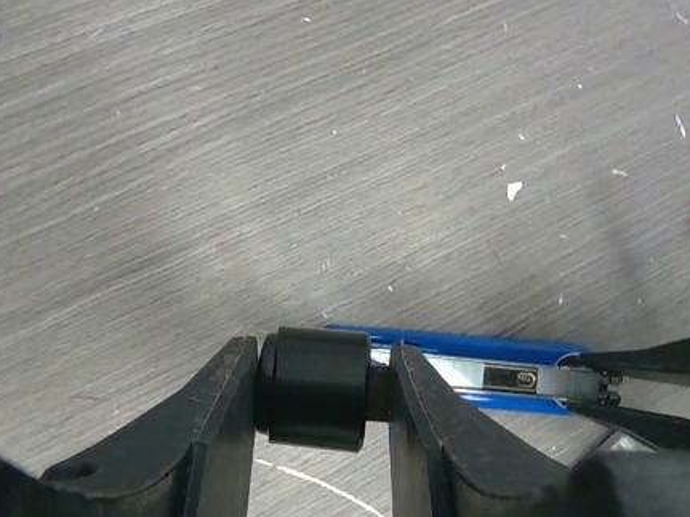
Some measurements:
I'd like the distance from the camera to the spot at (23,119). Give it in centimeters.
26

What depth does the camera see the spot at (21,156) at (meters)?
0.26

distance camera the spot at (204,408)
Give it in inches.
4

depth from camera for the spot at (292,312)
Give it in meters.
0.29

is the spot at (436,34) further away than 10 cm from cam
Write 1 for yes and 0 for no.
1

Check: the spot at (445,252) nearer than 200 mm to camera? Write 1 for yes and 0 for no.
0

